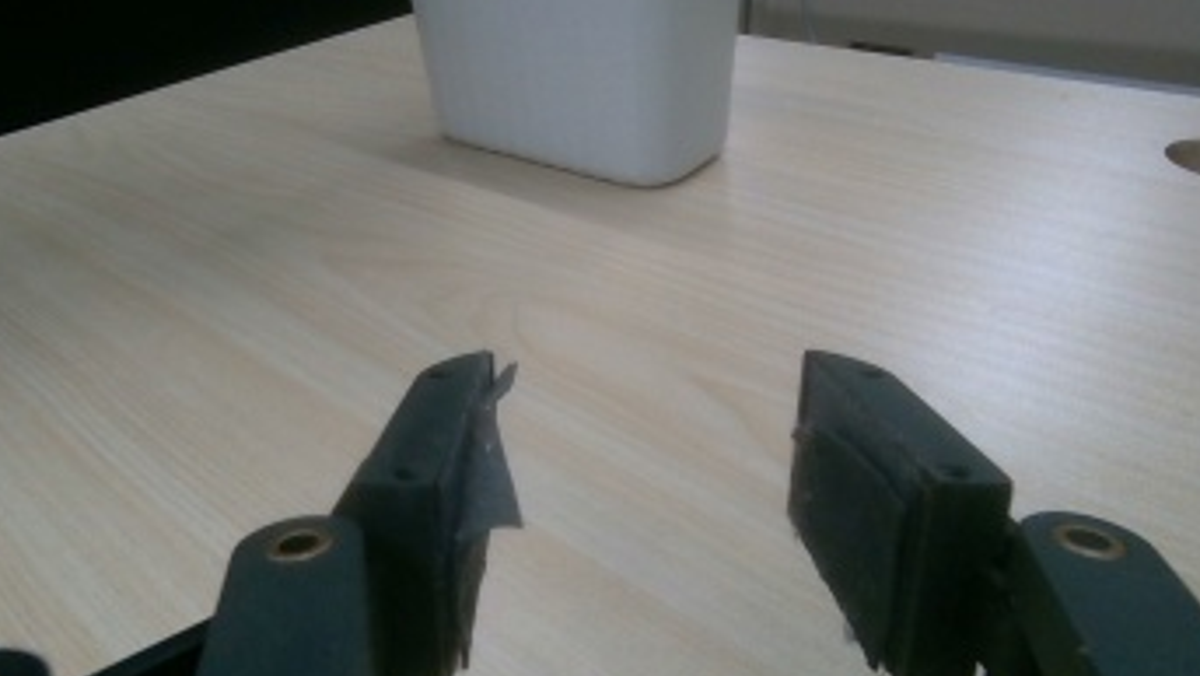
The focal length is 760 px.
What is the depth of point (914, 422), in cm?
7.8
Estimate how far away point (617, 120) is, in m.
0.310
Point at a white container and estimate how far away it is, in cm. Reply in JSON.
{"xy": [579, 29], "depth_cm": 29.5}
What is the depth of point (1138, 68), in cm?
129.9
